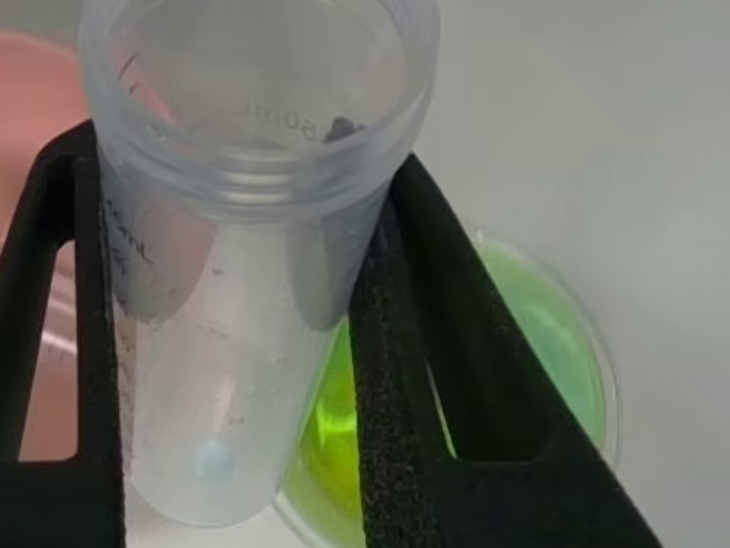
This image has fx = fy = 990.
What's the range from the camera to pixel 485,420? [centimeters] Roughly 9.3 centimeters.
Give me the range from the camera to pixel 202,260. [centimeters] Roughly 10.7 centimeters.
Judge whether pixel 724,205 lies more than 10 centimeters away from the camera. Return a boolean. True
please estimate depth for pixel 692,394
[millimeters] Roughly 340 millimeters.
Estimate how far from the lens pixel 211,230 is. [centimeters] Roughly 10.2 centimeters.
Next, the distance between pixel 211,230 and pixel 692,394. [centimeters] Roughly 26.7 centimeters.
